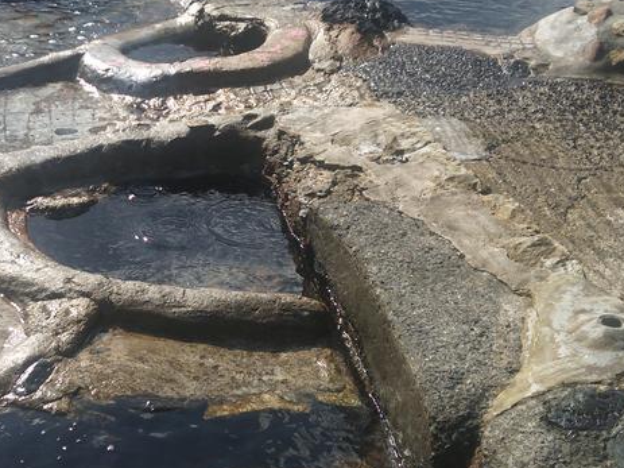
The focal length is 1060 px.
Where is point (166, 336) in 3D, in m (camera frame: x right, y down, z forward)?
(-0.67, 0.47, 4.90)

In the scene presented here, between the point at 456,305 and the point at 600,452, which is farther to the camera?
the point at 456,305

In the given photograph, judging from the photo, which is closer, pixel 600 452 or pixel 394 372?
pixel 600 452

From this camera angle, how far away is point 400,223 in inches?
198

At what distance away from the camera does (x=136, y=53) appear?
7.91 metres

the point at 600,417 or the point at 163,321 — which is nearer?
the point at 600,417

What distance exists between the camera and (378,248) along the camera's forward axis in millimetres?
4855

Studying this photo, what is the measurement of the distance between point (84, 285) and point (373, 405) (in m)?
1.47

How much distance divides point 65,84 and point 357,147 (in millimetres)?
2583

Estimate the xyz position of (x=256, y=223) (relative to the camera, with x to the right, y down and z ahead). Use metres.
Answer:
(-0.31, -0.06, 5.93)

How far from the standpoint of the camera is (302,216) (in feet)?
18.1

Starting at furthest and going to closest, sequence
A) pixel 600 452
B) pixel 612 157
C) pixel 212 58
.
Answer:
pixel 212 58 > pixel 612 157 > pixel 600 452

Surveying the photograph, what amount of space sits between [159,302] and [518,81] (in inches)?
117

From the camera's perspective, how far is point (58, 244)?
5.69 m

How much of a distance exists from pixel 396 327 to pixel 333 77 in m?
2.98

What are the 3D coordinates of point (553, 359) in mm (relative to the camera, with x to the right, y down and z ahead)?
(874, 455, 4017)

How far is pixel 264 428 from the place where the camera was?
14.7ft

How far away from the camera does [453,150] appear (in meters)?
5.79

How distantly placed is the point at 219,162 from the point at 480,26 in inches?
114

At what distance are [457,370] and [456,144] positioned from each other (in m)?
2.03

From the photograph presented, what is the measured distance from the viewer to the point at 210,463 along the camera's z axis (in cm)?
429

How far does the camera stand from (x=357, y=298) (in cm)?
475

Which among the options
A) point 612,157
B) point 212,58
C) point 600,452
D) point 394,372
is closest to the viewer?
point 600,452
